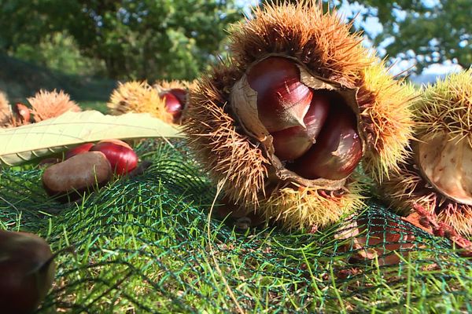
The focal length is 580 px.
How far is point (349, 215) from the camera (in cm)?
24.7
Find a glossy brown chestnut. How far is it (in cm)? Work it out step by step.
Pixel: (279, 93)
Endpoints: (268, 57), (289, 126)
Size in the image = √((289 − 268)² + (126 − 57)²) = 72 px
True size ≈ 2.9 cm
Depth = focal length × true size / size in the image = 580 × 2.9 / 72 = 23.4 cm
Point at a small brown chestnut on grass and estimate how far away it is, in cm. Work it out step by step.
Pixel: (77, 175)
Endpoints: (44, 187), (109, 163)
Size in the image = √((109 − 44)² + (187 − 163)²) = 69 px
True size ≈ 3.3 cm
Depth = focal length × true size / size in the image = 580 × 3.3 / 69 = 27.7 cm
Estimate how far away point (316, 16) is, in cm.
23.2
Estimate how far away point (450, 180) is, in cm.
25.5
